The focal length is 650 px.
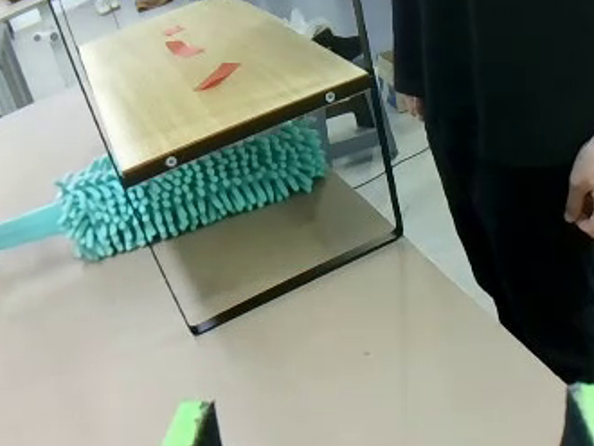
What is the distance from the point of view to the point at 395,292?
52.4 cm

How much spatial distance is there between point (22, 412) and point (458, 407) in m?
0.36

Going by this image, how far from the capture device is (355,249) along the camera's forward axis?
0.57 metres

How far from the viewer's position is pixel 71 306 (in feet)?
2.00

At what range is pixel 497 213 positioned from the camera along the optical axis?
802 millimetres

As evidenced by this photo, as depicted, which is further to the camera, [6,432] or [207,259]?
[207,259]

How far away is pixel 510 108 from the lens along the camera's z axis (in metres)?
0.66

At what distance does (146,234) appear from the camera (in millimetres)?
665

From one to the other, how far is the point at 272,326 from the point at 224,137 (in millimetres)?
160

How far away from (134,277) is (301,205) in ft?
0.60

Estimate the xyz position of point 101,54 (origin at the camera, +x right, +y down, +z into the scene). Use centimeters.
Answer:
(-22.6, -19.1, 70.5)

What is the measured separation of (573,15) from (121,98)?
1.430ft

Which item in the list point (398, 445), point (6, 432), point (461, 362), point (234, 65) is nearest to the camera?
point (398, 445)

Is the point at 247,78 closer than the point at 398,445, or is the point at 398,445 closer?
the point at 398,445

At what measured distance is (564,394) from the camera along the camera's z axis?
39.8 centimetres

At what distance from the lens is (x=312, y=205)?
2.141ft

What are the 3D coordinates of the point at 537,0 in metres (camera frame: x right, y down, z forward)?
(0.231, -0.219, 0.577)

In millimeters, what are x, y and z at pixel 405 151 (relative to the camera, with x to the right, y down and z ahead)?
(420, -277, 2481)

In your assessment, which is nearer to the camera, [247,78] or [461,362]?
[461,362]

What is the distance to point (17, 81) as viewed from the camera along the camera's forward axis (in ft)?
8.61

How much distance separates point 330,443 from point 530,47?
0.43 metres

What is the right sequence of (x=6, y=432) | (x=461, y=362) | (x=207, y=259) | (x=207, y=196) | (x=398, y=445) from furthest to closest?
(x=207, y=196), (x=207, y=259), (x=6, y=432), (x=461, y=362), (x=398, y=445)

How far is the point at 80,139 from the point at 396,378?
0.68 m
